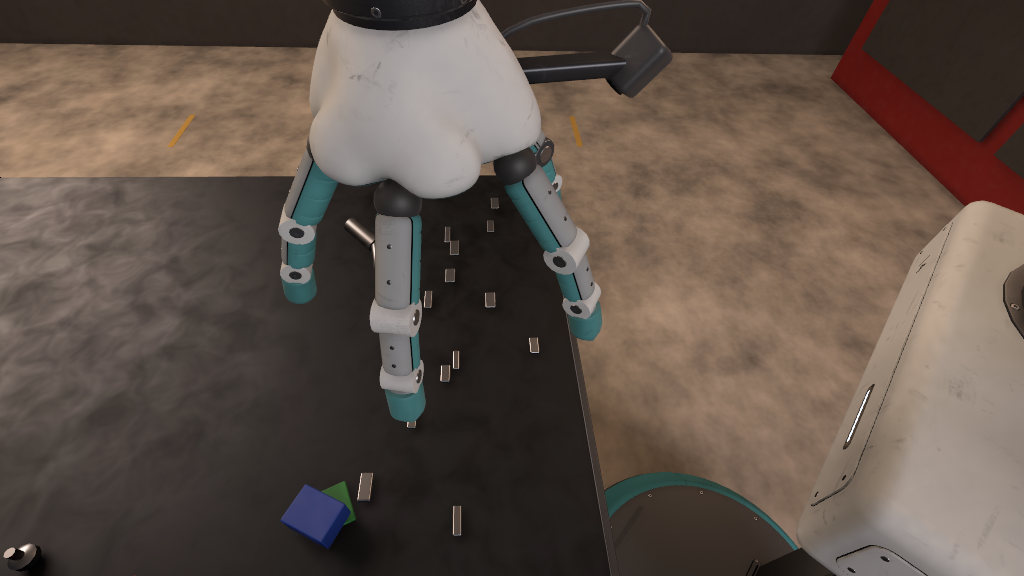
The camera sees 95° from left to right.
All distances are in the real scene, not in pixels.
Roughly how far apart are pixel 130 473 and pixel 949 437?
796 mm

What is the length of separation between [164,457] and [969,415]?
0.79m

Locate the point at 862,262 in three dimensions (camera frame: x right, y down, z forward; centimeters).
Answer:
(148.3, -10.8, 200.0)

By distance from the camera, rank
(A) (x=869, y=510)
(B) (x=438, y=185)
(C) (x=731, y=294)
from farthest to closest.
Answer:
1. (C) (x=731, y=294)
2. (A) (x=869, y=510)
3. (B) (x=438, y=185)

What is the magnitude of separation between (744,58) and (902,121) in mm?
1090

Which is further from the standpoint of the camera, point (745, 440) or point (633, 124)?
point (633, 124)

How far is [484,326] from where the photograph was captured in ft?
2.48

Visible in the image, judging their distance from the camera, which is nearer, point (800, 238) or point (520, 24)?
point (520, 24)

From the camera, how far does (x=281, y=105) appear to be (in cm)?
262.9

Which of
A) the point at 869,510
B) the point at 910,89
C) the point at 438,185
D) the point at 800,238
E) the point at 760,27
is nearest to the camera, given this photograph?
the point at 438,185

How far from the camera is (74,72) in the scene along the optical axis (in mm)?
2775

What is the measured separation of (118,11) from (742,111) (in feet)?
12.52

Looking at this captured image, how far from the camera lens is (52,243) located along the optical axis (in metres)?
0.83

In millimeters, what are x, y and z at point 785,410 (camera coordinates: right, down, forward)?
(889, 398, 1537)

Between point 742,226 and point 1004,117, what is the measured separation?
1252mm

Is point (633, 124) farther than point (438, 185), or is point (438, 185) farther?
point (633, 124)

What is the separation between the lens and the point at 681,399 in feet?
5.08

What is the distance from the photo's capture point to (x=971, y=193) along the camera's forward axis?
2248 mm

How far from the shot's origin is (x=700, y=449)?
1.44 metres

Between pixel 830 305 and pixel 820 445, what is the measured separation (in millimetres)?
629

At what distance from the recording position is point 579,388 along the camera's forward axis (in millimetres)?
687

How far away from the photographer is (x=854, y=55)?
9.584ft

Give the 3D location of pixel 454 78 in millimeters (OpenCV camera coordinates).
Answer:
(-21, -77, 173)
